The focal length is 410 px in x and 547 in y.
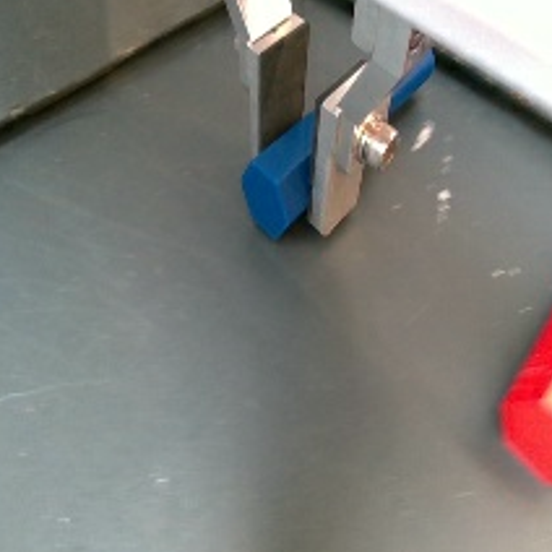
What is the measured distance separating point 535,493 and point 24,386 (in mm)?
142

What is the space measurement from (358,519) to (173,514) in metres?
0.046

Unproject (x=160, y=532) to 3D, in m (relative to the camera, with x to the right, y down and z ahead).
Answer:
(-0.028, 0.047, 0.100)

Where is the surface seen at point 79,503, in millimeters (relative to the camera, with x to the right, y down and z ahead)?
(-49, 43, 103)

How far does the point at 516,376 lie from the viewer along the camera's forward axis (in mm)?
122

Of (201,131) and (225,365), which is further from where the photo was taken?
(201,131)

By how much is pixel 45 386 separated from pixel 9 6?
121 mm

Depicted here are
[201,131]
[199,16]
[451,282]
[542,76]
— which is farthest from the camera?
[199,16]

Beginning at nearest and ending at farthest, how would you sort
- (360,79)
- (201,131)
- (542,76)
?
(542,76)
(360,79)
(201,131)

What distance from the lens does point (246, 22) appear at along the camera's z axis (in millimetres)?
130

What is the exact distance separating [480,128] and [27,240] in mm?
186

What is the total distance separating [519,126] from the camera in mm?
181

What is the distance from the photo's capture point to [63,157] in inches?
6.40

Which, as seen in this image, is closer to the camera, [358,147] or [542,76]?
[542,76]

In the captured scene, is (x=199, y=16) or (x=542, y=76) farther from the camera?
(x=199, y=16)

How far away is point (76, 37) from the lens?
17.4 centimetres

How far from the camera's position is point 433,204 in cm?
15.6

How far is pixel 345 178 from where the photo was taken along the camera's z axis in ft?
0.444

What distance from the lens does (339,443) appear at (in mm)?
112

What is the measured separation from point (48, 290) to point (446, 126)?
166 mm

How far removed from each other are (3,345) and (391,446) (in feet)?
0.380

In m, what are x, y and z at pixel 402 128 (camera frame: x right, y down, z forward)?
(0.055, -0.048, 0.177)

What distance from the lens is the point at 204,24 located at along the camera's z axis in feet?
0.705
